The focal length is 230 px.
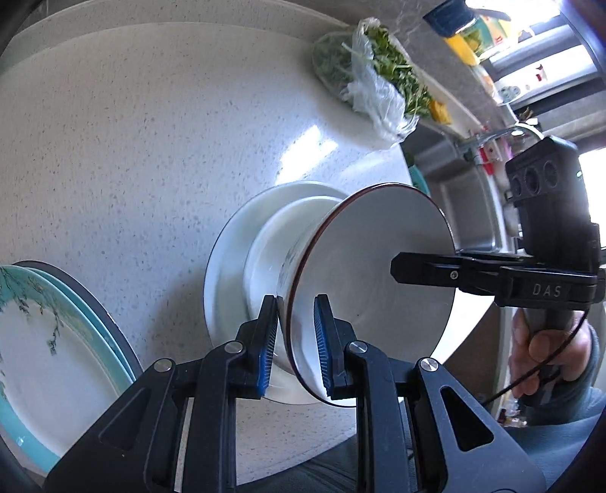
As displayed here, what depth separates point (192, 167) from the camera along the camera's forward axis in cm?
19.6

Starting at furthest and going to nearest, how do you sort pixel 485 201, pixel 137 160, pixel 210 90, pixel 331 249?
pixel 485 201 > pixel 210 90 > pixel 137 160 > pixel 331 249

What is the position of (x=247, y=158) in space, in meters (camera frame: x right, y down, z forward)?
(-0.050, -0.089, 0.227)

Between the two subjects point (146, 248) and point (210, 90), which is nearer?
point (146, 248)

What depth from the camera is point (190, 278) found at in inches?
7.12

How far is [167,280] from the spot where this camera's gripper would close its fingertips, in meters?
0.111

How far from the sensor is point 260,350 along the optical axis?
0.076 meters

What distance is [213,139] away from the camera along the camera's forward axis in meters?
0.211

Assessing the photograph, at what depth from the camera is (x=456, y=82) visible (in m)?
0.428

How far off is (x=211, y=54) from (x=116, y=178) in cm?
20.9

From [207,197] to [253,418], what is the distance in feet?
0.702

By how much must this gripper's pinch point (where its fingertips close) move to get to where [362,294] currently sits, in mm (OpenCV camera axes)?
(42, -4, 14)

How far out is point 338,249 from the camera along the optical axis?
0.134m

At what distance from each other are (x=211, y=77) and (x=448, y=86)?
2.118ft

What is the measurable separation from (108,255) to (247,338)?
5.90 inches

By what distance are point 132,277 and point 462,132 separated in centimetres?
97.5

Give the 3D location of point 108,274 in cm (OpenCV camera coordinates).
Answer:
(-15.0, 2.3, 14.4)

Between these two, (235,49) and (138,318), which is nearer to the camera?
(138,318)

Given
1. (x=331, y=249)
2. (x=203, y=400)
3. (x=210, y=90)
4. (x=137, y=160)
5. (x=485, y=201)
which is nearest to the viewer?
(x=203, y=400)

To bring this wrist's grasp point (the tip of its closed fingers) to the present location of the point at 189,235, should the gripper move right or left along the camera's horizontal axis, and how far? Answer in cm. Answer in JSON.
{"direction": "left", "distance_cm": 8.9}

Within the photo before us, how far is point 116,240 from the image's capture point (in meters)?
0.151

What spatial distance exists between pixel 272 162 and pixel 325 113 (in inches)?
5.03

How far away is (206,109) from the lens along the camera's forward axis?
21.0cm

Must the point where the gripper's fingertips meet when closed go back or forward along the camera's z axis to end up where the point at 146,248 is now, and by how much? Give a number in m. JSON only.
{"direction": "forward", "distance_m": 0.033}

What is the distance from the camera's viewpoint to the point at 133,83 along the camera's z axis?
169mm

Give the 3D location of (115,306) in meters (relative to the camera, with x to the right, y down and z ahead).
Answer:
(-0.143, 0.048, 0.142)

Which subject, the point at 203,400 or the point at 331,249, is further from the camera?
the point at 331,249
